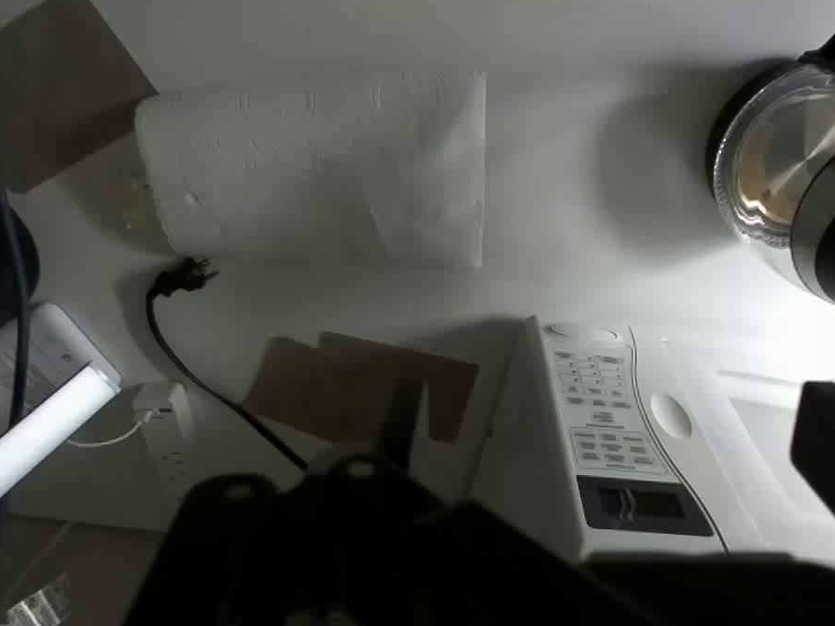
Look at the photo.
narrower than 0.1 metres, the paper towel located at (327, 170)?
Options: Yes | No
Answer: No
The paper towel located at (327, 170): how long?
Options: 0.17 metres | 0.28 metres | 0.44 metres
Answer: 0.28 metres
